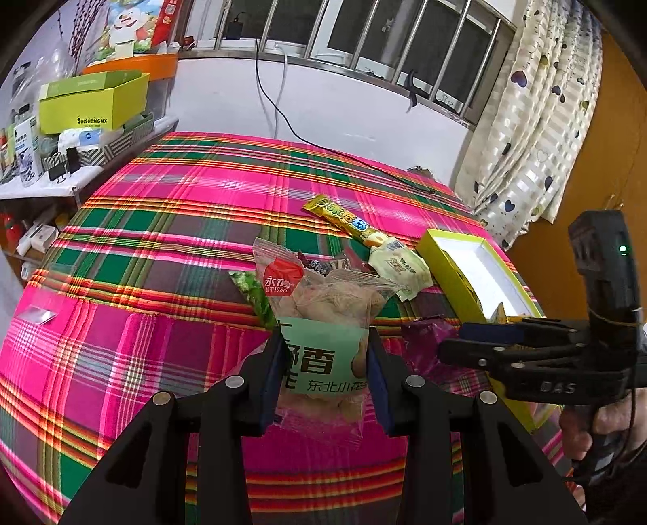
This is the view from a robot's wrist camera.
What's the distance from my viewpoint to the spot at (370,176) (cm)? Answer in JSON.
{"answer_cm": 48.6}
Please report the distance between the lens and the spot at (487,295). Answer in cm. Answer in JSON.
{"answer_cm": 29.9}
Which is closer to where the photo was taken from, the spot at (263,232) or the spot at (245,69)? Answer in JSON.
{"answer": "spot at (263,232)"}
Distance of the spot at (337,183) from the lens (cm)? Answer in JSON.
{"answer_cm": 41.0}
